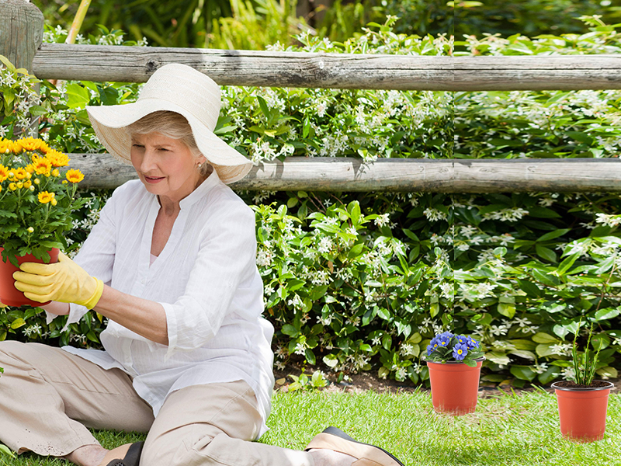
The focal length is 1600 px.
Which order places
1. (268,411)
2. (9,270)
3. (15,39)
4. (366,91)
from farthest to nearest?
(366,91) → (15,39) → (268,411) → (9,270)

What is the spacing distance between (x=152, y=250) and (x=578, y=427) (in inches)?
57.1

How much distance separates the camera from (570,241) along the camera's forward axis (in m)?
7.41

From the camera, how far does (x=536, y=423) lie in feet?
18.2

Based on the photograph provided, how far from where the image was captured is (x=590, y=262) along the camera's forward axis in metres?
7.22

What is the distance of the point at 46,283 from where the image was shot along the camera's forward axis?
392cm

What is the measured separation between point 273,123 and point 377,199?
0.72 m

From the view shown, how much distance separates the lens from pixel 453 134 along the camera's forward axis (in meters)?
7.48

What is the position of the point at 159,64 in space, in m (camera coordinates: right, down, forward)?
(-0.59, -0.65, 6.20)

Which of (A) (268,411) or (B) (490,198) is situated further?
(B) (490,198)

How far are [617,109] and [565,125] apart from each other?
251 millimetres

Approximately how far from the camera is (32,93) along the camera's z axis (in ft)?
19.5

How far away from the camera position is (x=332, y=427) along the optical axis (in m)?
4.52

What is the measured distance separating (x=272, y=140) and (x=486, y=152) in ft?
3.86

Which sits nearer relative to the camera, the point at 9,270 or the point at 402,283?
the point at 9,270

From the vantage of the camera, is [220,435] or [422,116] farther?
[422,116]

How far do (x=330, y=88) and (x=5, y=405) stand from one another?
98.9 inches

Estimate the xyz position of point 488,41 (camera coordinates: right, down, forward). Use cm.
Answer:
(91, -98, 818)

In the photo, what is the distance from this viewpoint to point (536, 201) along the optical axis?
7.29m

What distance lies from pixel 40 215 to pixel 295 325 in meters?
2.69

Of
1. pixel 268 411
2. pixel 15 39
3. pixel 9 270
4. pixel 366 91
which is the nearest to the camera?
pixel 9 270

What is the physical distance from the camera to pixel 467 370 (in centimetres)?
564

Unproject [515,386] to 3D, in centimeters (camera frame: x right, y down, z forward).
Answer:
(86, 65, 676)
